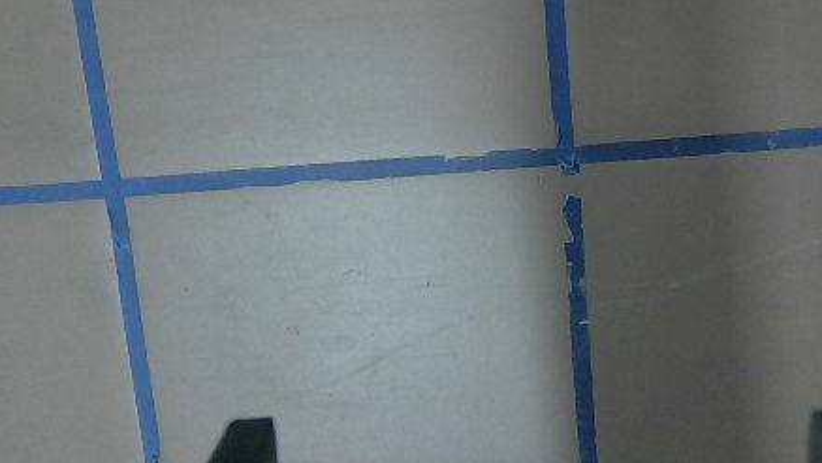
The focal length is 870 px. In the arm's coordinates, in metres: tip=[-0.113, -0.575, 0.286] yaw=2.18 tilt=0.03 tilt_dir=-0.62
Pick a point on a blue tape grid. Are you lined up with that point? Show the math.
Blue tape grid: at (102, 140)
Going straight down, the gripper lands at: (514, 161)
Offset right in the image ≈ -0.215 m
Offset up in the image ≈ 0.015 m
Image right, in the arm's axes = (cos(yaw), sin(yaw)) = (cos(2.18), sin(2.18)) = (-0.572, 0.820)
Image up, in the arm's axes = (-sin(yaw), cos(yaw)) = (-0.820, -0.572)
Move = offset right · image right + offset up · image up = -0.215 · (-0.572, 0.820) + 0.015 · (-0.820, -0.572) = (0.111, -0.185) m
New position = tip + move = (-0.113, -0.575) + (0.111, -0.185) = (-0.002, -0.760) m
Distance to move = √(0.111² + (-0.185)²) = 0.216 m
Lined up (within 0.02 m)? 0.216 ≥ 0.02, so no
